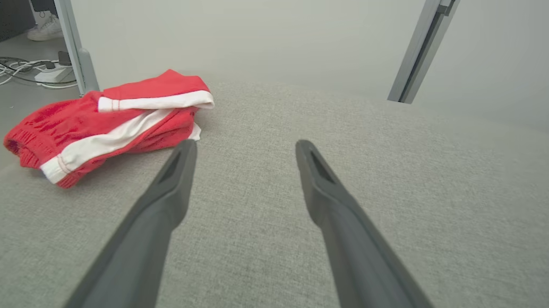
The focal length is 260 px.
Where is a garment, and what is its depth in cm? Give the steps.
Pixel: (103, 126)
Edge pixels: (19, 160), (209, 90)
Size in pixels = √((209 - 19)² + (160 - 90)²) = 202 px
Actual size ≈ 18.6 cm
Depth = focal length × actual size / size in pixels = 260 × 18.6 / 202 = 23.9 cm
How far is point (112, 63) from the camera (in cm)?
86.7
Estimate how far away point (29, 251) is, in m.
0.182
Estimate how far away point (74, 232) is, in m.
0.194
